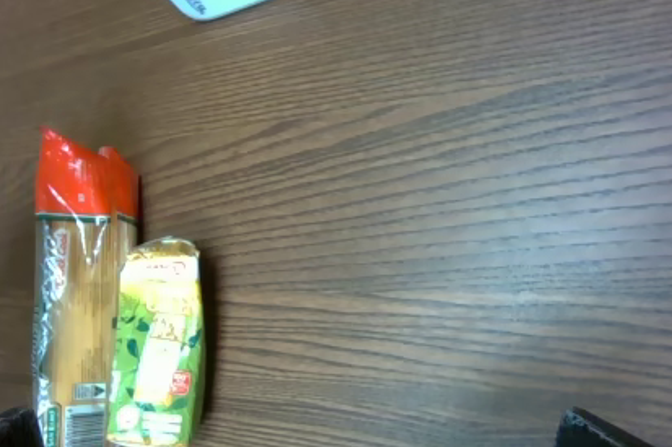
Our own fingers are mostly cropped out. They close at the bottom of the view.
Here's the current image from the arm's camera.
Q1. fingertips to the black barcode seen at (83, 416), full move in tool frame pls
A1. 14.4 cm to the left, 18.4 cm down, 20.2 cm forward

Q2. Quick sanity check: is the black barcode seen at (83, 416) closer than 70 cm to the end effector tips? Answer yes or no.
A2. yes

